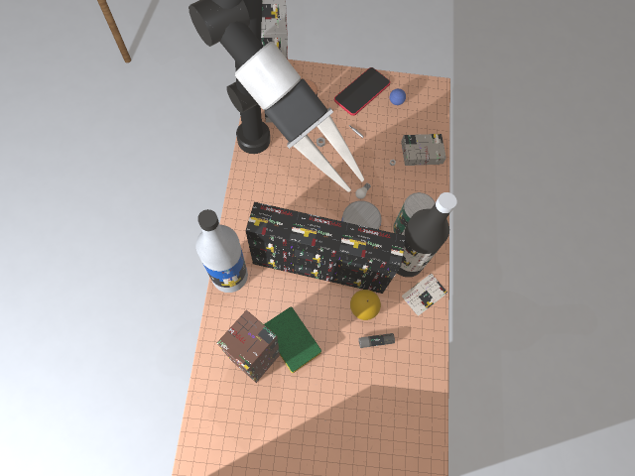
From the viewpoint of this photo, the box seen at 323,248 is 88 cm away.
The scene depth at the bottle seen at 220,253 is 84 cm.
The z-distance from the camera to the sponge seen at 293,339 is 97 cm.
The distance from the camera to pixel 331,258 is 91 cm.
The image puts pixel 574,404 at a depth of 162 cm.
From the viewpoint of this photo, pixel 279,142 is 117 cm away.
